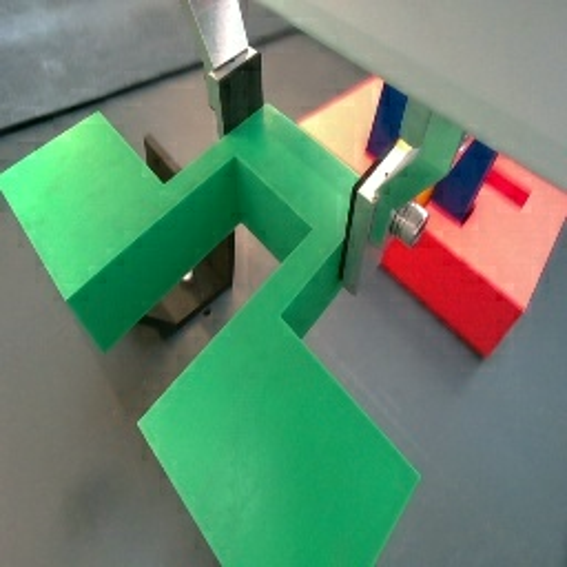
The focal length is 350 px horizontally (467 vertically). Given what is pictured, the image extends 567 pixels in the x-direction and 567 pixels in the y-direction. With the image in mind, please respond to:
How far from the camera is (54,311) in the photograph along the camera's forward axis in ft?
0.86

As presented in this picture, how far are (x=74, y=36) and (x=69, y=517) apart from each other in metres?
0.39

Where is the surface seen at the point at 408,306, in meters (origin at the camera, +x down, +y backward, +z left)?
(0.016, -0.311, -0.119)

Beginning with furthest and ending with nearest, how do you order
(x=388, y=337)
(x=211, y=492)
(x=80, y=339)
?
(x=388, y=337), (x=80, y=339), (x=211, y=492)

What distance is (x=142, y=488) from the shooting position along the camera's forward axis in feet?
0.69

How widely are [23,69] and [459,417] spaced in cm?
49.0

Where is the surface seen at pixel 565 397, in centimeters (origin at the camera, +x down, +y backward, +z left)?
(7.1, -28.3, -23.9)

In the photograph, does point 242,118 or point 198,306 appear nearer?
point 242,118

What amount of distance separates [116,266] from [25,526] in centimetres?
14.9

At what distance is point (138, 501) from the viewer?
0.20 m

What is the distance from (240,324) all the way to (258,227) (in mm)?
57

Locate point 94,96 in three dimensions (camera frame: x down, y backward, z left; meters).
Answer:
(-0.165, -0.404, 0.216)

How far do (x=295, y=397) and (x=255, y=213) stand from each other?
76 millimetres

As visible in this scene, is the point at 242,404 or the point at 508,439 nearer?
the point at 242,404

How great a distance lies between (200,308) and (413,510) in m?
0.19

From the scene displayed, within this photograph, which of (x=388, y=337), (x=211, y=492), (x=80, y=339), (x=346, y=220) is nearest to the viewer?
(x=211, y=492)

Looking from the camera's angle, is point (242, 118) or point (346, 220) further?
point (242, 118)

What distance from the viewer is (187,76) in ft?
1.55

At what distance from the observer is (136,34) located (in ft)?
1.43

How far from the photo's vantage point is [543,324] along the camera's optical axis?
322 mm

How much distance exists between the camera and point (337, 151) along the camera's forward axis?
0.33m

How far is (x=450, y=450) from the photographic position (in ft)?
0.81

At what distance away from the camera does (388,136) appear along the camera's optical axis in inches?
12.27
